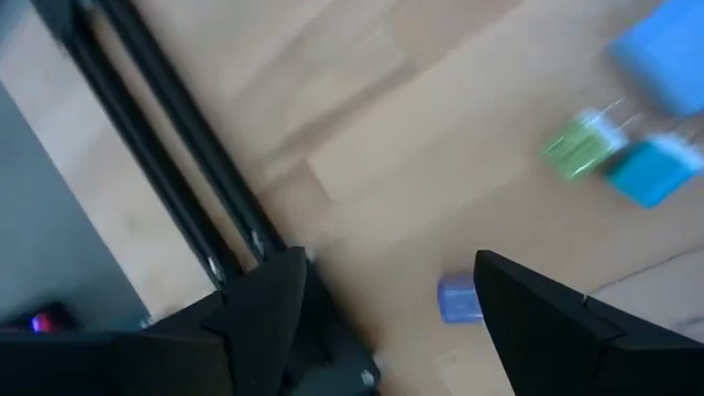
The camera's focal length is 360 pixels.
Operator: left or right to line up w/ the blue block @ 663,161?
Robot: right
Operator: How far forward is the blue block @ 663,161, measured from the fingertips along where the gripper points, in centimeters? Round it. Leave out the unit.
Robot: 9
